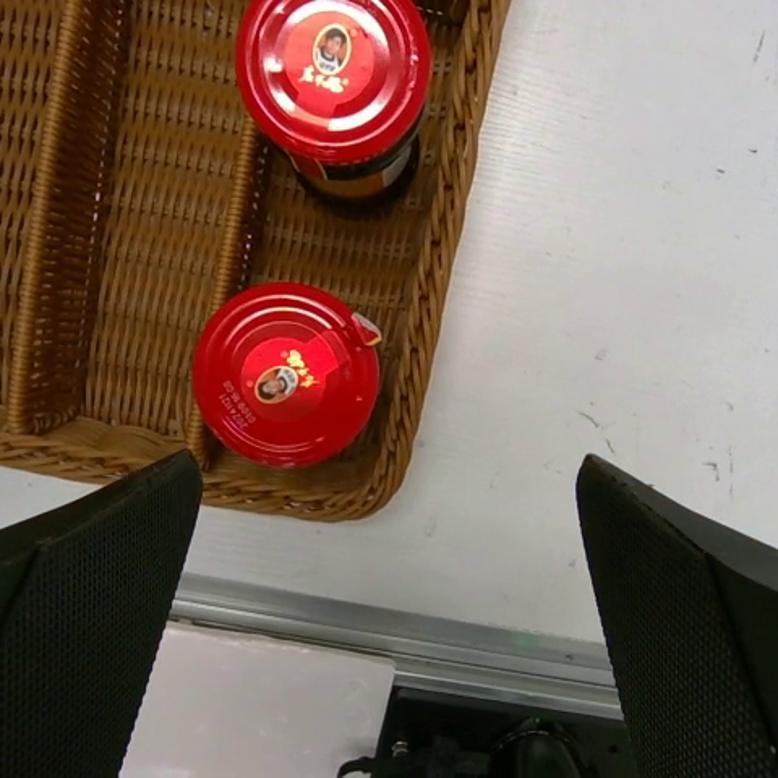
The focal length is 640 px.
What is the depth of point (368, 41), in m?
0.210
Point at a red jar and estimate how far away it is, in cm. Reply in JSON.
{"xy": [333, 72], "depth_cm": 21.1}
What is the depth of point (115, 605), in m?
0.108
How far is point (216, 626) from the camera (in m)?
0.391
